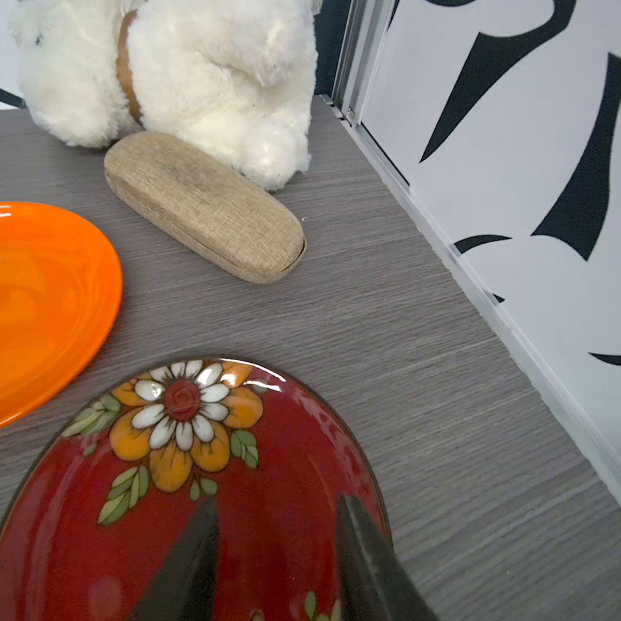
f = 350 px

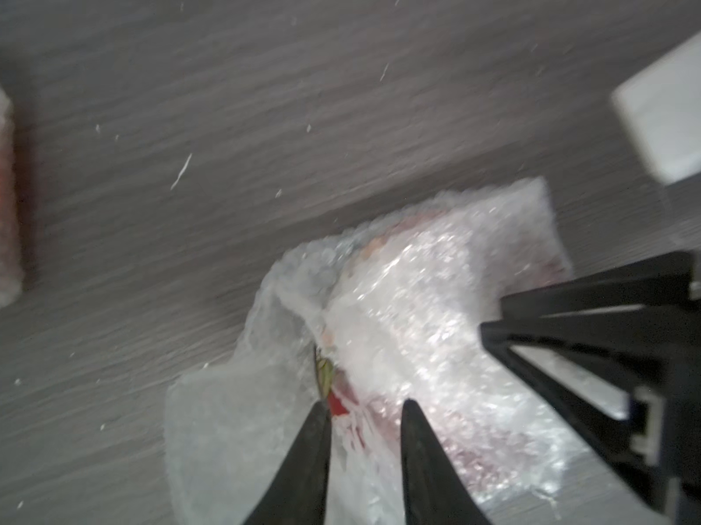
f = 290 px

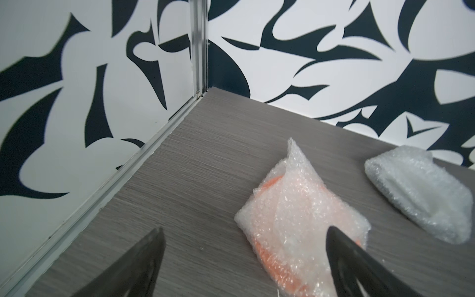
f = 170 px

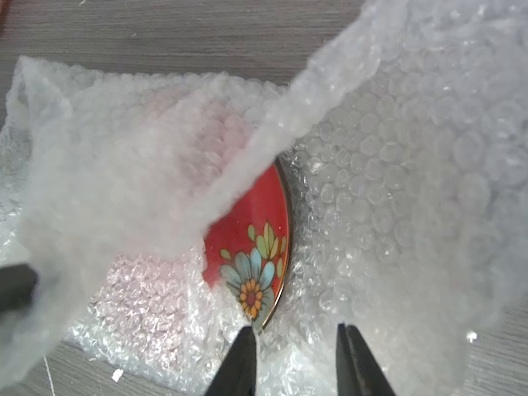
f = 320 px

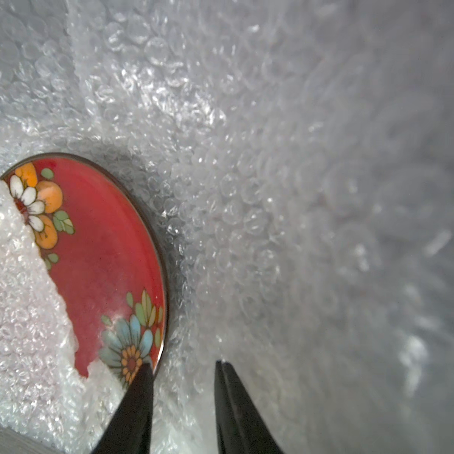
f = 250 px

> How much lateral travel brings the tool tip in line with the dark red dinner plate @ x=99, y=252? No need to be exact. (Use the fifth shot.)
Around 2 inches to the left.
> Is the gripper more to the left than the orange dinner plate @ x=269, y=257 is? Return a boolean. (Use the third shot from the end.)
True
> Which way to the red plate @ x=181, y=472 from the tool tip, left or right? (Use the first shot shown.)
The answer is left.
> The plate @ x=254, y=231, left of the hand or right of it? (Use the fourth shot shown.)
That's left.
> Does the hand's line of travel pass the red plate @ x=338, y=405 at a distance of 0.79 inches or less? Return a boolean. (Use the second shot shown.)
False
